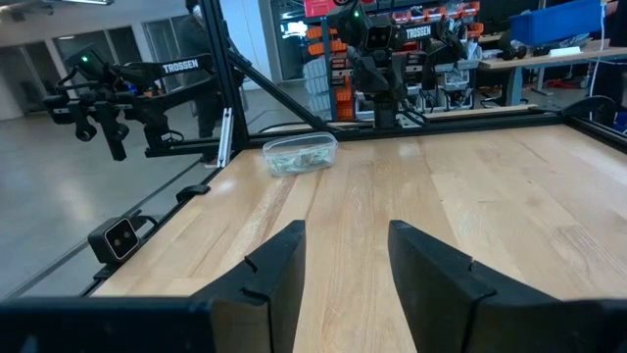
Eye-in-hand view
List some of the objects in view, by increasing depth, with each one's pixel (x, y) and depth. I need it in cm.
- black camera: [116, 240]; 40.4 cm
- clear plastic container: [306, 153]; 60.9 cm
- blue storage bin: [572, 19]; 192.5 cm

